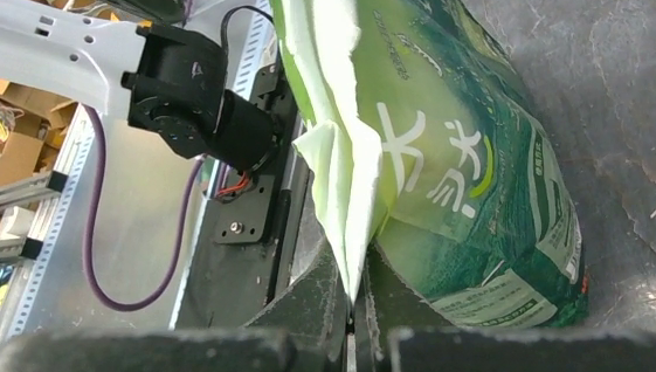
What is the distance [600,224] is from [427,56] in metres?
0.189

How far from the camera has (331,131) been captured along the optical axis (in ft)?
0.382

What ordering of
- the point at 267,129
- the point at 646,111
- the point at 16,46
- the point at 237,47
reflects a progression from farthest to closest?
the point at 237,47 → the point at 267,129 → the point at 16,46 → the point at 646,111

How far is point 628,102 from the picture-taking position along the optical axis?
0.960 feet

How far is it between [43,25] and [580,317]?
401 millimetres

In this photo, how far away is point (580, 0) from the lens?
1.115ft

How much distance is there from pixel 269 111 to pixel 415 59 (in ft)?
1.206

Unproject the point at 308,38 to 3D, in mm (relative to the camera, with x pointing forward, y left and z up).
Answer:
(126, 5, 37)

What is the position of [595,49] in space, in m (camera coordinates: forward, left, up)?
(0.319, -0.177, 0.090)

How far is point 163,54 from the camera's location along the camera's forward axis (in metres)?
0.399

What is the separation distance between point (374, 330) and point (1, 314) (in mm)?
871

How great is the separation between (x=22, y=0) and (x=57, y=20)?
26 millimetres

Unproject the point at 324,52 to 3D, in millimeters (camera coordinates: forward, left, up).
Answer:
(124, 1, 33)

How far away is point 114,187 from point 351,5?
650 millimetres

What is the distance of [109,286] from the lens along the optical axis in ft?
2.002

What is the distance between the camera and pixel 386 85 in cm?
13.2

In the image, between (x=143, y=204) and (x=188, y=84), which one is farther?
(x=143, y=204)

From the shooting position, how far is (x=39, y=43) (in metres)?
0.368

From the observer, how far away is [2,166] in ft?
8.118

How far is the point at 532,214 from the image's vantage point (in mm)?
187

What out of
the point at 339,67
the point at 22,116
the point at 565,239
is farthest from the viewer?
the point at 22,116

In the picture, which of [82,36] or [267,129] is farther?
[267,129]

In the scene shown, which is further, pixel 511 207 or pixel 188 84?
pixel 188 84
